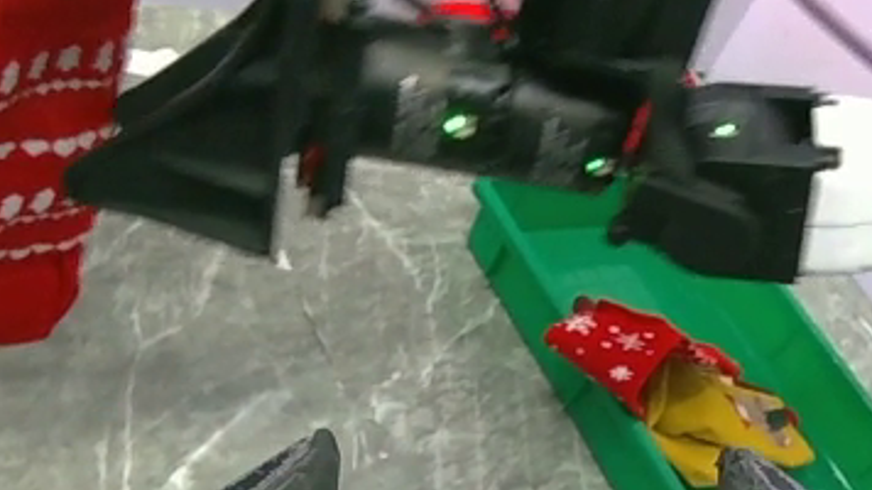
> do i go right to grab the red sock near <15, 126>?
No.
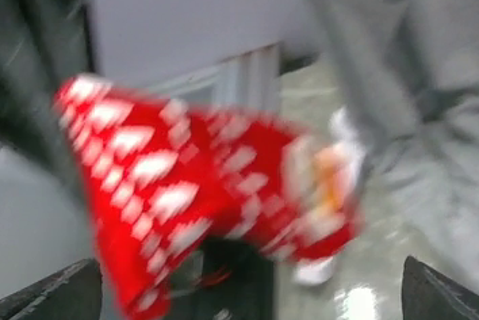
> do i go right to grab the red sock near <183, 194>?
No.
